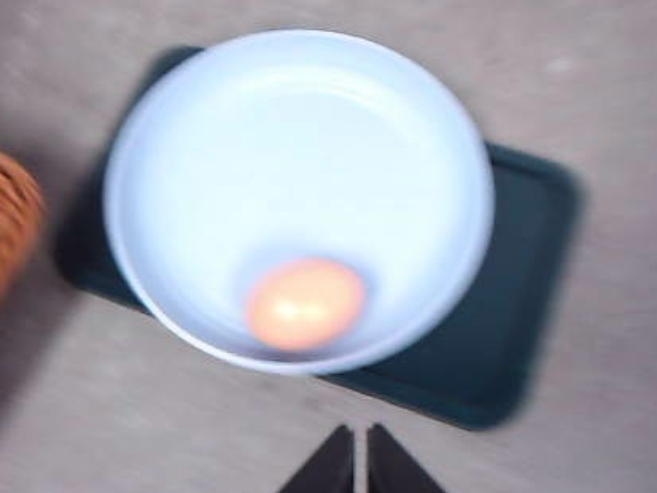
The estimated width of the egg is 0.04 m.
In the real scene, the black tray at (465, 374) and the egg at (306, 302) are separated by 0.10 m, point to point.
Judging from the image, the egg is about 0.06 m long.
Measured from the camera, the egg is 0.35 m away.
